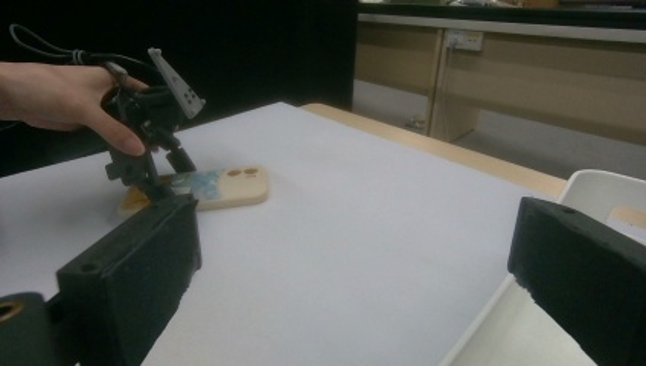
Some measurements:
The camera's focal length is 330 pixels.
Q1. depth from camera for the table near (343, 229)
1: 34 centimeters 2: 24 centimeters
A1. 1: 34 centimeters

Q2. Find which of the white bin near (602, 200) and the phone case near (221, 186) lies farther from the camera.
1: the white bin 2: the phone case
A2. 2: the phone case

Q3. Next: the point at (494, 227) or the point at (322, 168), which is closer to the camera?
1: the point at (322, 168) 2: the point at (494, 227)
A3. 2: the point at (494, 227)

